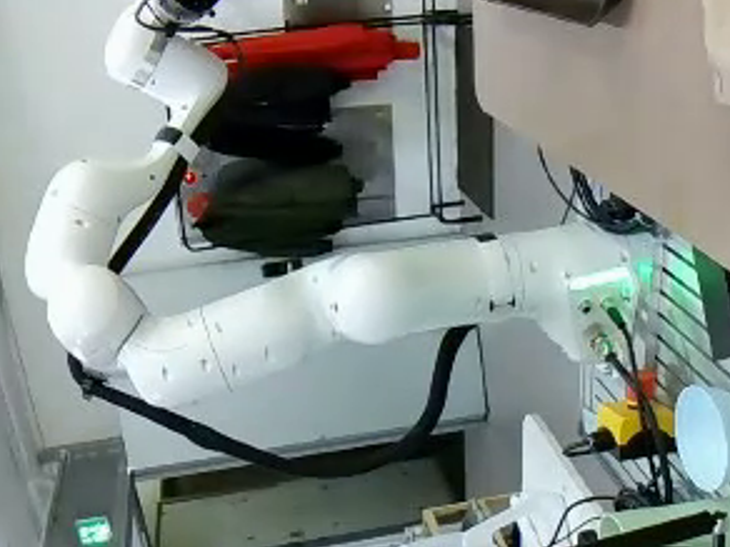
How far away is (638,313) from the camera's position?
3.550 feet

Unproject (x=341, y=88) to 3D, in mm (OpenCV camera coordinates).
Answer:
(-127, -880, 4276)

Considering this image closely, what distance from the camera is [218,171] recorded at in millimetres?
4451

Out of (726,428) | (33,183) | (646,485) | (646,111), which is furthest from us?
(33,183)

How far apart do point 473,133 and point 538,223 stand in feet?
3.144

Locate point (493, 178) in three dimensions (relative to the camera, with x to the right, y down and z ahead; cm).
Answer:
(60.7, -46.0, 431.4)

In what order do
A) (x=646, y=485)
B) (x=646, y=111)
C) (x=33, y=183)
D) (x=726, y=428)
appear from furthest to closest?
(x=33, y=183) → (x=646, y=485) → (x=726, y=428) → (x=646, y=111)

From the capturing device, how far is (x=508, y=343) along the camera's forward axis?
4338 millimetres

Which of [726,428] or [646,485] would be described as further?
[646,485]

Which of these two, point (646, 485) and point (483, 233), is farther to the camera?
point (483, 233)

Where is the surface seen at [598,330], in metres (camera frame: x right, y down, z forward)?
(0.290, 0.070, 1.101)

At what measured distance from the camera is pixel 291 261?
4684 millimetres

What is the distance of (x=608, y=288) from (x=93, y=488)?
4055mm

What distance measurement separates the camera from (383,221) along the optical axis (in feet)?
15.468

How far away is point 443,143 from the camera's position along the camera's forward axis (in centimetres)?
462.7

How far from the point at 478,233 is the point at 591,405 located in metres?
3.459

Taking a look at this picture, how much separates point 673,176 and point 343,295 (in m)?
0.478

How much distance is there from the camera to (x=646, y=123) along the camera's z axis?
2.385 feet

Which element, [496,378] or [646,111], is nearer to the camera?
[646,111]

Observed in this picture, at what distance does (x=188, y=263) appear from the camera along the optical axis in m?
4.686

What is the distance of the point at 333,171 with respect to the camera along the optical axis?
442.1 cm

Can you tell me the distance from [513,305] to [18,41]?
12.476 feet

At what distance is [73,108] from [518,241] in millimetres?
3705
